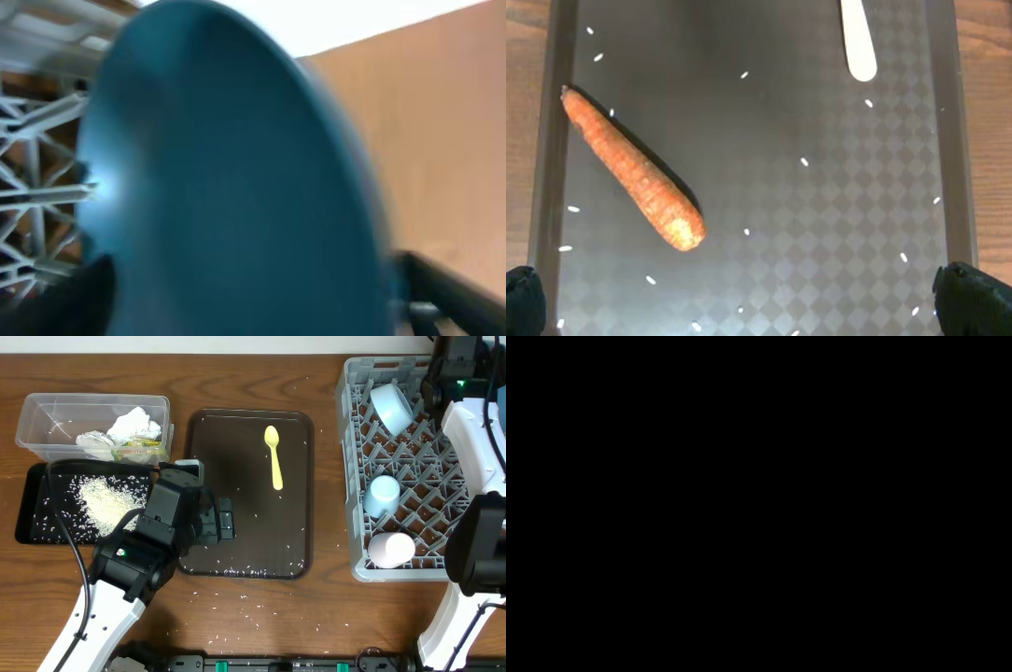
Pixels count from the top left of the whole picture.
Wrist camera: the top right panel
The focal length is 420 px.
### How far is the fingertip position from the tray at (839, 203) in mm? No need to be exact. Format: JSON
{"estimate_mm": 219}

